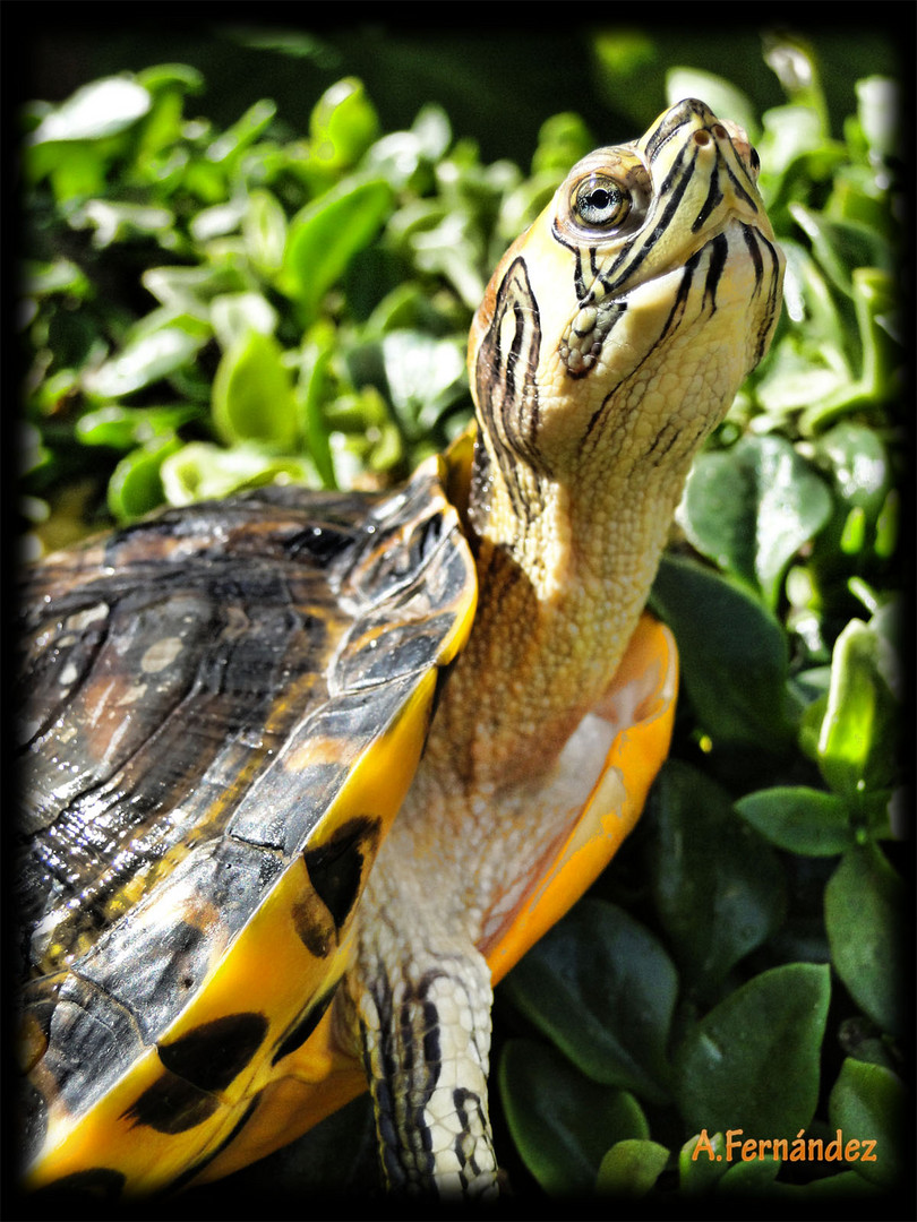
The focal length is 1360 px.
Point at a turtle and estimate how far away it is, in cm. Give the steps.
Pixel: (376, 715)
Opposite edges: (75, 1185), (743, 136)
Span in pixels = √((743 − 75)² + (1185 − 136)²) = 1244 px
True span ≈ 13.5 cm
Distance = focal length × true span ÷ span in pixels = 1360 × 13.5 ÷ 1244 = 14.8 cm
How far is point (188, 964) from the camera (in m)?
0.133
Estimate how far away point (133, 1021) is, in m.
0.133
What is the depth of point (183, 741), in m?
0.149
